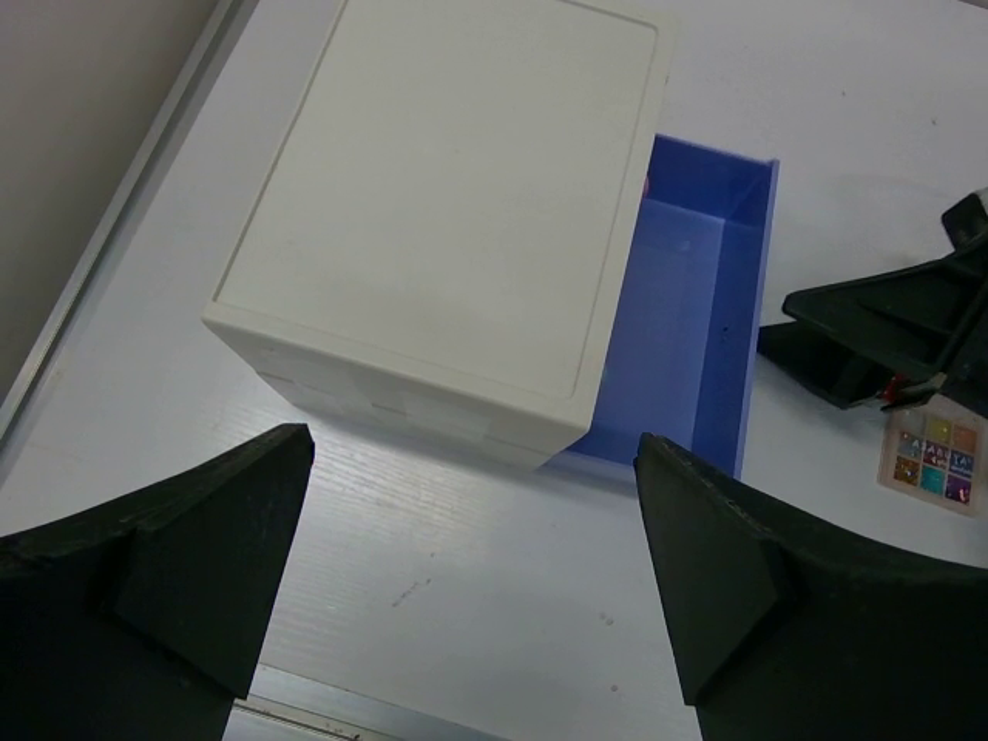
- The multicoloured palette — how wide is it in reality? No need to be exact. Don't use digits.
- sixty-eight millimetres
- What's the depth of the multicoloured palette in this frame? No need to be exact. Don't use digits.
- four hundred thirty-two millimetres
